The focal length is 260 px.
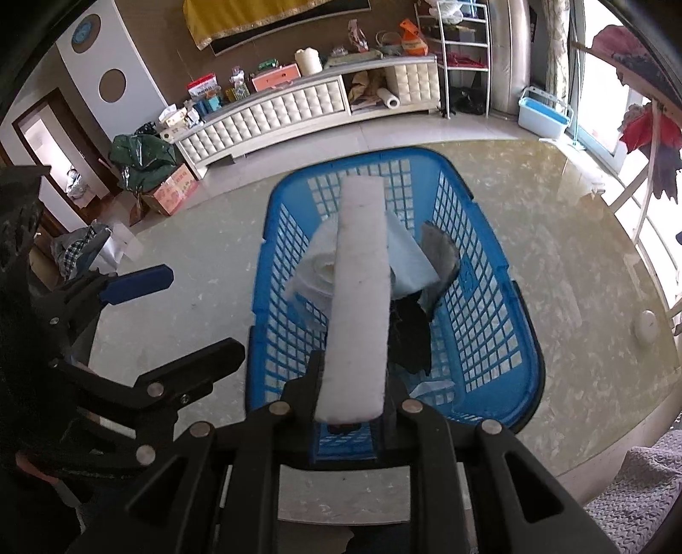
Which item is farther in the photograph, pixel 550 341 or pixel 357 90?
pixel 357 90

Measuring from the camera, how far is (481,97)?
44.11 inches

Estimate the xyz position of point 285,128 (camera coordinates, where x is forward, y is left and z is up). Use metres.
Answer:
(1.277, 0.332, 0.940)

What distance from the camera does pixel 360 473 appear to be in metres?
0.18

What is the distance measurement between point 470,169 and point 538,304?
0.790ft

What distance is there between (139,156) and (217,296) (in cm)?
155.4

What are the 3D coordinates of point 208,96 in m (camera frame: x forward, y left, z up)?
(1.029, 0.762, 1.103)

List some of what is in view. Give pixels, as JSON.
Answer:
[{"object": "basket", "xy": [478, 324]}]

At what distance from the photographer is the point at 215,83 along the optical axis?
1010 mm

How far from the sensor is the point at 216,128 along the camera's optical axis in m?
1.19

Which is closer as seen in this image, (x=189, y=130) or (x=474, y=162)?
(x=474, y=162)

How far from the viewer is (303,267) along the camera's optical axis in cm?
14.2

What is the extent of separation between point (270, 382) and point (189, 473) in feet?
0.27

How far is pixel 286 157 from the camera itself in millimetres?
1283

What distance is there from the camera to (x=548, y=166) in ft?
1.04

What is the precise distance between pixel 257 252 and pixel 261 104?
4.242ft

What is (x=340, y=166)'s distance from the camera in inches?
8.39

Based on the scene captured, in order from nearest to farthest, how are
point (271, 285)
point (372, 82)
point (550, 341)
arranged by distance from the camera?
1. point (271, 285)
2. point (550, 341)
3. point (372, 82)
